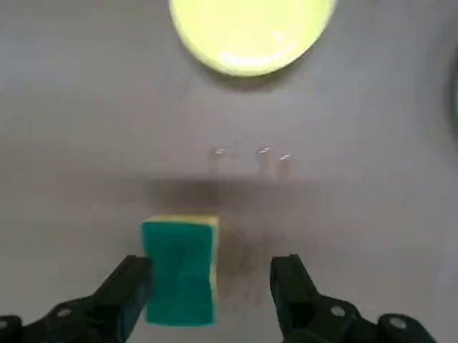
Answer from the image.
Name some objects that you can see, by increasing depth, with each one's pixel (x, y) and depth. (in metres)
- yellow plate: [232, 37], 0.239 m
- green object: [181, 253], 0.242 m

